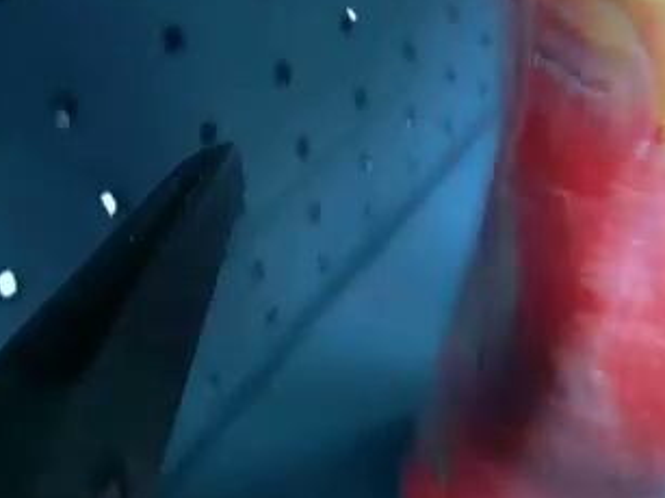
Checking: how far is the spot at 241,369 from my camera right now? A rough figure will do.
214 mm
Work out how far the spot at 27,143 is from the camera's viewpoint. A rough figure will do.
131 mm
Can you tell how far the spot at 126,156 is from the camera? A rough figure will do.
149 mm
